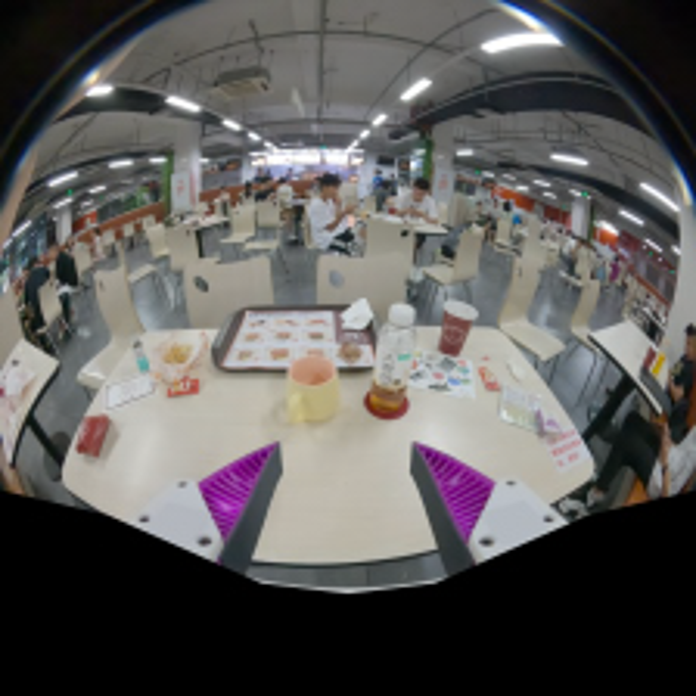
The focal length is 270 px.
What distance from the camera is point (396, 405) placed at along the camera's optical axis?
0.503 m

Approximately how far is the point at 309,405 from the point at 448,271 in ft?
7.157

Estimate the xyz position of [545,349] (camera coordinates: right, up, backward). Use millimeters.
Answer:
(1176, -15, -1308)

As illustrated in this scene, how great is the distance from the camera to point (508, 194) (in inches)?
245.20

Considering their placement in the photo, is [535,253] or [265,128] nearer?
[535,253]

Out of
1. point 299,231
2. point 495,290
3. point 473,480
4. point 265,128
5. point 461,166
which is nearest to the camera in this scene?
point 473,480

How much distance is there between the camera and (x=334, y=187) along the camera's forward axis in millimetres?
2310

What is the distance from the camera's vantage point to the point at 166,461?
370mm

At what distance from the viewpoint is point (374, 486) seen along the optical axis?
38.3 centimetres

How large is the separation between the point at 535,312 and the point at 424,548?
142.04 inches

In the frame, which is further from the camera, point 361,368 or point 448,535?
point 361,368

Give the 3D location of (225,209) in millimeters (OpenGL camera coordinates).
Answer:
(-2561, 2856, -4700)

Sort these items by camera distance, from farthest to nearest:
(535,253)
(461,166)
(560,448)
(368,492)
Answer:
(461,166)
(535,253)
(560,448)
(368,492)

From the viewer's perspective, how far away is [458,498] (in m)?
0.091

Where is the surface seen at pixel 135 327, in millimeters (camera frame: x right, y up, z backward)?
(-1125, 102, -1095)

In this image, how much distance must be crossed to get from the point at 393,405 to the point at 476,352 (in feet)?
1.132

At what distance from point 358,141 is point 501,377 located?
806.3cm

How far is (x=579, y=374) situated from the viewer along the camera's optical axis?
6.287 feet

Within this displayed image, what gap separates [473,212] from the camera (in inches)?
215.01

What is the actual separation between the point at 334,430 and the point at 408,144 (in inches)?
331.27

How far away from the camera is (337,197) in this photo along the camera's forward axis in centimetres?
241.5

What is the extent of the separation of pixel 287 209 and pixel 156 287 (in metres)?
2.521

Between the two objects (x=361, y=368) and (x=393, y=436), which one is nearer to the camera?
(x=393, y=436)
